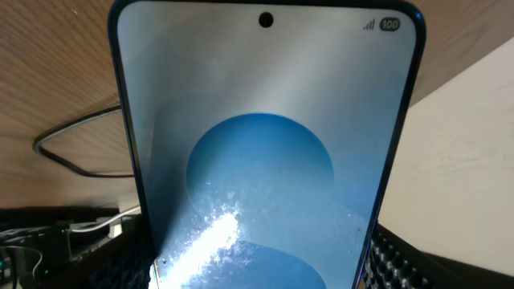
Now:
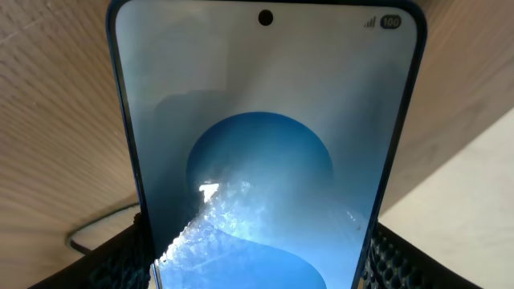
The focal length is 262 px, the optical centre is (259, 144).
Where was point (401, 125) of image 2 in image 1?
on the gripper
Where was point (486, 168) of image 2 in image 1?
[464, 101]
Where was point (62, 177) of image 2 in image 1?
[14, 68]
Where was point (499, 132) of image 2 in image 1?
[487, 64]
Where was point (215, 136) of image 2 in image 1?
moved
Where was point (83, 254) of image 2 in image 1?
[57, 163]
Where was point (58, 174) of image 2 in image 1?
[7, 63]
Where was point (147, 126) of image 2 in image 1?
moved
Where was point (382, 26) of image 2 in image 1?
on the gripper
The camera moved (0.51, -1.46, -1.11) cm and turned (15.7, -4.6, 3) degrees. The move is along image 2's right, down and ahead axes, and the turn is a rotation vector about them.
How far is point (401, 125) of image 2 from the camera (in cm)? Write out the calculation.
Same point in image 1: it moves with the camera, so can't triangulate
Estimated depth ~ 7.2 cm
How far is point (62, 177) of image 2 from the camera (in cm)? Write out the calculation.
Same point in image 1: (14, 68)
Lens distortion: small
Without the rotation = (14, 68) rotated by (-15.7, 4.6, -3) degrees = (56, 155)
Disparity in y = 155 - 177 = -22 px
Pixels from centre = 155 - 144 = 11 px
Depth = (focal length * move down - pixels from centre * move ahead) / disparity = (262 * (-1.46) - 11 * (-1.11)) / (-22) = (-382.52 - (-12.21)) / (-22) = -370.31 / (-22) = 16.8 cm
